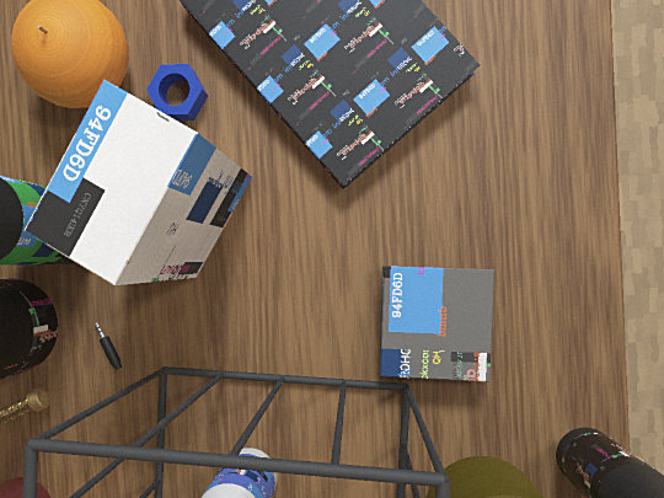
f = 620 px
Would point (137, 112) be farther from the viewpoint than point (332, 70)? no
Say how far the plug seen at (108, 348) is from point (352, 154). Answer in m. 0.248
is the camera less than 0.2 m away from the plug seen at (108, 348) no
what depth is the nut seen at (164, 84) at
Answer in m. 0.483
Let me check the distance from point (319, 32) to the nut seen at (164, 84). Answer in m. 0.127
is the camera less than 0.7 m away from point (319, 32) yes
How far does the camera sit from point (413, 83)? Answer in m. 0.465
What depth does the camera see point (273, 478) at? Answer in m. 0.466
